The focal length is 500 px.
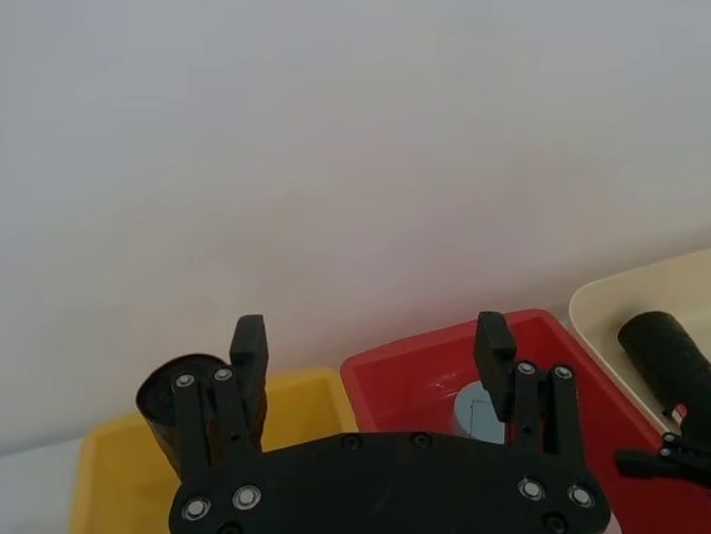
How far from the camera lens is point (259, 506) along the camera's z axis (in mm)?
97

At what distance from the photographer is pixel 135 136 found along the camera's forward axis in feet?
1.004

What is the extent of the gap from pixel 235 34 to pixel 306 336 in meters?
0.243

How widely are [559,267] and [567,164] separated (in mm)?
108

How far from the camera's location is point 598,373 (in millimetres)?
367

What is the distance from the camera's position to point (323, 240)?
374 millimetres

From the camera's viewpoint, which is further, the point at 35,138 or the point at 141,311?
the point at 141,311

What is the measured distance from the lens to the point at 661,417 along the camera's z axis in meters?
0.409

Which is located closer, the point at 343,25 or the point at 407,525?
the point at 407,525

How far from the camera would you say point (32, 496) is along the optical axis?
0.393m

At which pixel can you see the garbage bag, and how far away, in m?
(677,356), 0.418 m

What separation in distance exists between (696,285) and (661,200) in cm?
9.5

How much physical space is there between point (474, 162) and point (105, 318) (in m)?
0.303

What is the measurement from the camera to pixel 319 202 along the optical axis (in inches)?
13.99

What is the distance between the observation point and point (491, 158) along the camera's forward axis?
38.0 cm

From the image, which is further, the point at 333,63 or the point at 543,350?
the point at 543,350

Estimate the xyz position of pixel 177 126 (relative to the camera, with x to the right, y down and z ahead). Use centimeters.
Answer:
(-10.9, -8.6, 30.7)

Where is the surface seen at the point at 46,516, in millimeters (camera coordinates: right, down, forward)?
(-239, 193, 380)
